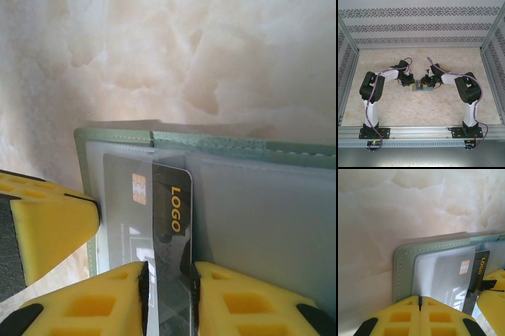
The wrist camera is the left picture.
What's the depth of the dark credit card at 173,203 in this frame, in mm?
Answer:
Looks like 94 mm.
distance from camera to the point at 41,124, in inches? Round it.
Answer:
About 7 in from the camera.
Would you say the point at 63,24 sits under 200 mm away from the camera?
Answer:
Yes.
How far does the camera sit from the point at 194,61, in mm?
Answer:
About 85 mm.
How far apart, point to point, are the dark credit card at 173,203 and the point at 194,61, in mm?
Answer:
Close to 46 mm.
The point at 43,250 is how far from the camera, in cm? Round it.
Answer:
Somewhere near 11 cm.
